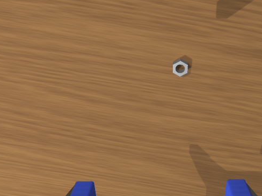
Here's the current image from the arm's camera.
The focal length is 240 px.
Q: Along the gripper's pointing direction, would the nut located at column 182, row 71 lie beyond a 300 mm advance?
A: No.
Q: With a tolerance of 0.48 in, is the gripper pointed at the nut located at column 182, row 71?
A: No.
